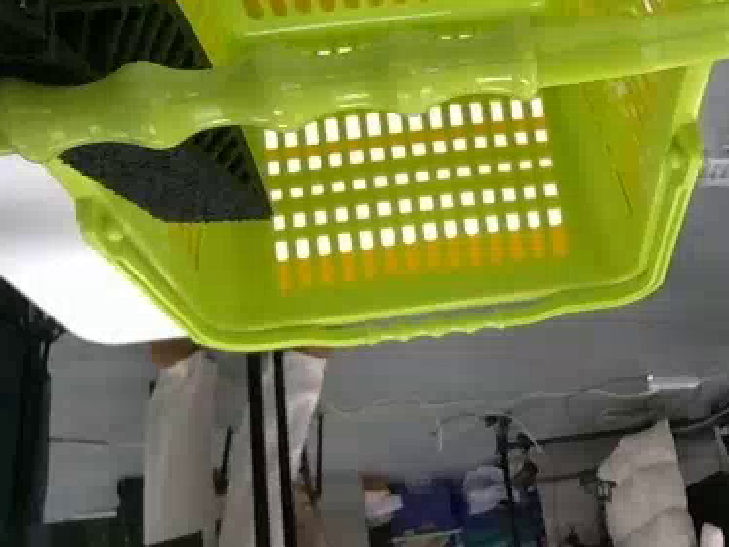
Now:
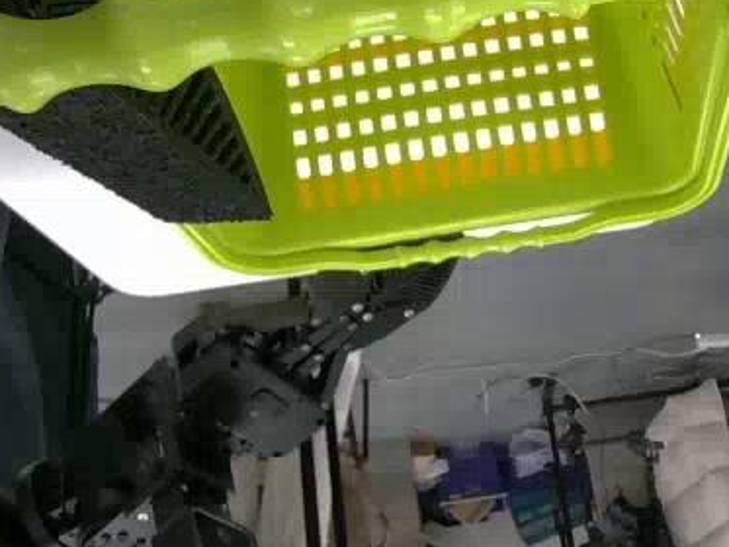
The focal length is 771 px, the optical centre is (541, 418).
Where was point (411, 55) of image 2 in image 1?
[385, 150]
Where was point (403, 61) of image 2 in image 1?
[377, 155]
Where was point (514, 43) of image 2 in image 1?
[480, 143]
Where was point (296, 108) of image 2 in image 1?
[276, 195]
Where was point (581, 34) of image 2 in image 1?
[541, 136]
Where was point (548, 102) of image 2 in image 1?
[510, 197]
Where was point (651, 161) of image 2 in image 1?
[604, 252]
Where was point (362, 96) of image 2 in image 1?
[338, 186]
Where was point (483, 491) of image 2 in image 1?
[436, 527]
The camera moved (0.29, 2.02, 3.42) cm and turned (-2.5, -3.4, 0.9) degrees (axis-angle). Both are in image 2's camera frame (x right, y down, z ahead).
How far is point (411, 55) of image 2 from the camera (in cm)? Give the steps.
Match in image 1: (385, 150)
Lens distortion: small
Corrected for the turn = (385, 150) rotated by (2.5, 3.4, -0.9) degrees = (426, 117)
Disparity in y = 117 − 55 = 62 px
Pixels from centre = 117 − 418 = -301 px
Depth = (focal length × move down − pixels from centre × move ahead) ÷ disparity = (771 × 2.02 − (-301) × 3.42) ÷ 62 = (1557.42 − (-1029.42)) ÷ 62 = 2586.84 ÷ 62 = 41.7 cm
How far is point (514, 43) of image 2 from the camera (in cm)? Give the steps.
Match in image 1: (480, 143)
Lens distortion: small
Corrected for the turn = (480, 143) rotated by (2.5, 3.4, -0.9) degrees = (521, 106)
Disparity in y = 106 − 43 = 63 px
Pixels from centre = 106 − 418 = -312 px
Depth = (focal length × move down − pixels from centre × move ahead) ÷ disparity = (771 × 2.02 − (-312) × 3.42) ÷ 63 = (1557.42 − (-1067.04)) ÷ 63 = 2624.46 ÷ 63 = 41.7 cm
